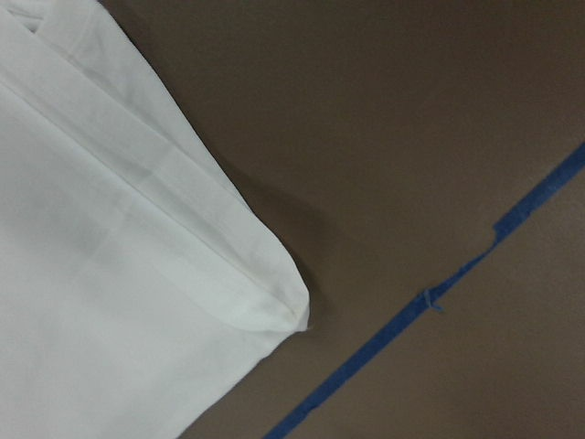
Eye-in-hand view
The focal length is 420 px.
Q1. Need depth of point (504,351) from the camera. (Unit: inches) Round it. Answer in JSON.
A1. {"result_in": 10}

Q2. Need depth of point (125,329) from the camera. (Unit: inches) Round it. Answer in JSON.
A2. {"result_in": 11}

Q3. Need depth of point (249,401) from the camera. (Unit: inches) Round it. Answer in JSON.
A3. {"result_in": 11}

Q4. Need depth of point (377,314) from the camera. (Unit: inches) Round it. Answer in JSON.
A4. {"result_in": 10}

Q5. Need depth of point (279,170) from the camera. (Unit: inches) Round it. Answer in JSON.
A5. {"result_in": 10}

Q6. Need depth of point (375,31) from the camera. (Unit: inches) Round it. Answer in JSON.
A6. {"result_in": 9}

Q7. From the camera, how far is point (315,76) (inches)? Round it. Answer in JSON.
A7. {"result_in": 9}

